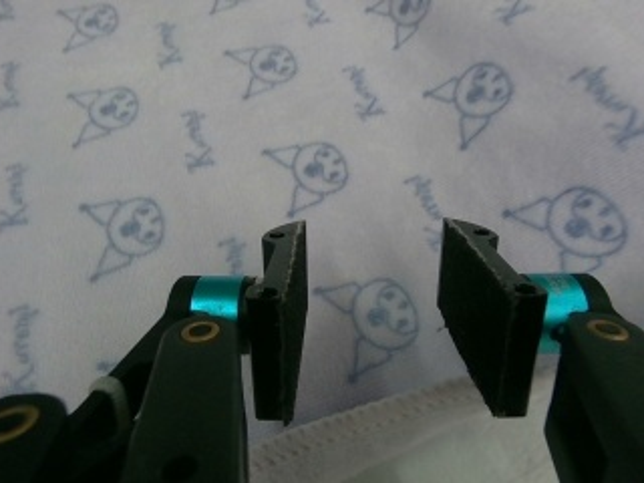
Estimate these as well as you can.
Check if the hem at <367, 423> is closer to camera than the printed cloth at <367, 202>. Yes.
